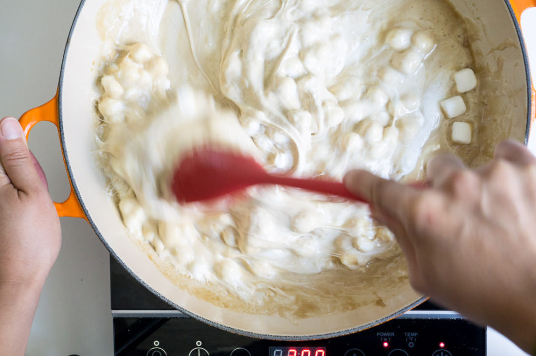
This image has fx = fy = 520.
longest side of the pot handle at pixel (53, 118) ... 76 mm
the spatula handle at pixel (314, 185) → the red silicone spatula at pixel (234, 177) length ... 56 mm
